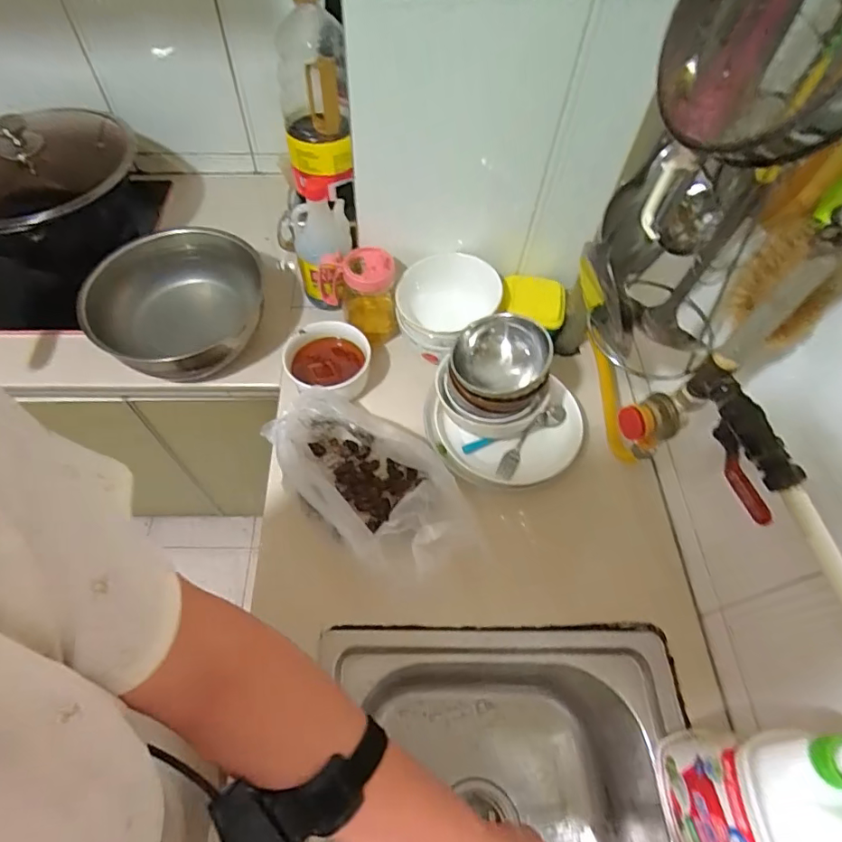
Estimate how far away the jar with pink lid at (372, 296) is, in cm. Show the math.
Edges: (367, 246), (373, 345)
Real span ≈ 15.1 cm
Span in the image = √((373 - 367)² + (345 - 246)²) = 99 px
Focal length ≈ 510 px
Depth = focal length · real span / span in the image = 510 · 15.1 / 99 = 77.8 cm
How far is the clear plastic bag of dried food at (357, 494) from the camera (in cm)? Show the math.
Edges: (293, 400), (451, 555)
Real span ≈ 28.6 cm
Span in the image = √((451 - 293)² + (555 - 400)²) = 221 px
Depth = focal length · real span / span in the image = 510 · 28.6 / 221 = 66.0 cm
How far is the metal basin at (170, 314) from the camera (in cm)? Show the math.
Edges: (76, 302), (264, 302)
Real span ≈ 29.2 cm
Span in the image = 264 - 76 = 188 px
Depth = focal length · real span / span in the image = 510 · 29.2 / 188 = 79.2 cm
